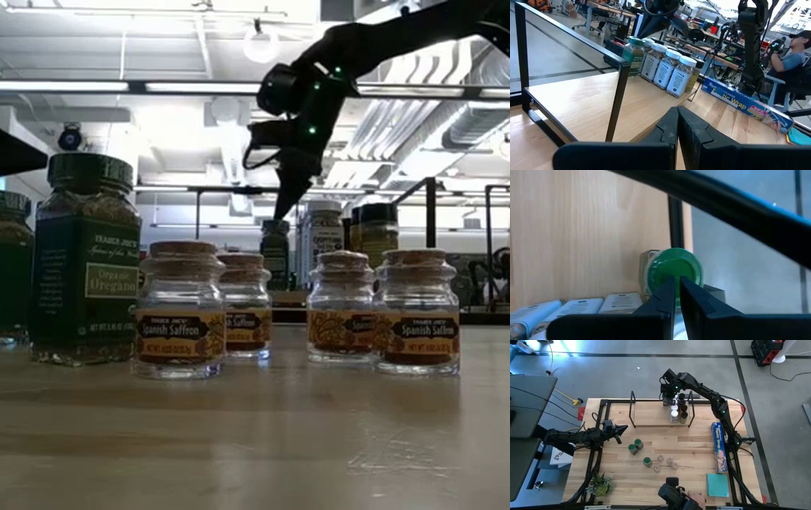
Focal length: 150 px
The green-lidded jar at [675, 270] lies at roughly 4.3 inches from the camera.
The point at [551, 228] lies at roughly 7.3 inches from the camera.
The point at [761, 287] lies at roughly 45.9 inches from the camera.
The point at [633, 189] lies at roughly 8.1 inches from the camera.
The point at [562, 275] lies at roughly 7.3 inches from the camera.
